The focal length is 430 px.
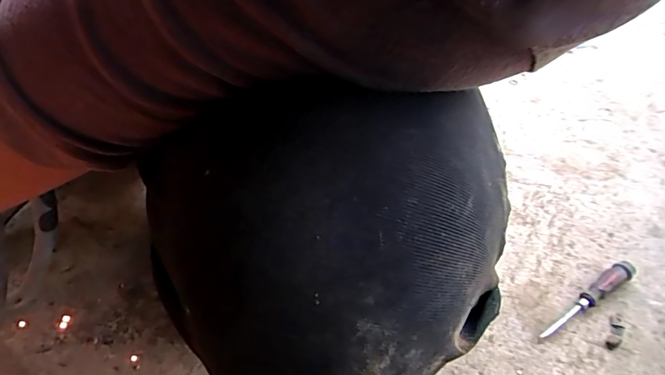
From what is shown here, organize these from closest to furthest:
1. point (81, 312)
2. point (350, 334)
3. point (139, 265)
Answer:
point (350, 334), point (81, 312), point (139, 265)

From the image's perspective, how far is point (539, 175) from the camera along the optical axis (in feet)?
2.434

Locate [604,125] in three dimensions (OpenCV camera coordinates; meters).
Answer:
(0.528, -0.119, 0.839)

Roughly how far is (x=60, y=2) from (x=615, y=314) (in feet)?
2.002

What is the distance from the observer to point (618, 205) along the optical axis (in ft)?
2.270

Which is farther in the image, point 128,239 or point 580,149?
point 580,149

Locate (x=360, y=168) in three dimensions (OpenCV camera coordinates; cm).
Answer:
(0.8, -0.5, 12.3)

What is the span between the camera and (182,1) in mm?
130

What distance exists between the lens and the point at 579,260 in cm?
59.1

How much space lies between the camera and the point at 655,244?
0.632m

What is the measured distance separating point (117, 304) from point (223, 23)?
488 millimetres

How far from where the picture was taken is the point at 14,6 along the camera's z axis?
160 millimetres

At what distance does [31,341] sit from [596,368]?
625 mm

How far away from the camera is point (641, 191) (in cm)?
72.3

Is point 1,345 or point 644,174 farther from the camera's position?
point 644,174

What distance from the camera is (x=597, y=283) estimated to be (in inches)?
22.04

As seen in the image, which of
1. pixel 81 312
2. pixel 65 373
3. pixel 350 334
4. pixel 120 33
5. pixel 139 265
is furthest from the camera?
pixel 139 265

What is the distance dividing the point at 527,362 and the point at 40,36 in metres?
0.515

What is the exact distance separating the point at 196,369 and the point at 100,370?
0.101 m

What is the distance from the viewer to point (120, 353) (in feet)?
1.560

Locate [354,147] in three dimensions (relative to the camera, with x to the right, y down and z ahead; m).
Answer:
(0.007, -0.012, 0.128)

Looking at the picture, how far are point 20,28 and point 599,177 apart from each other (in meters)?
0.821
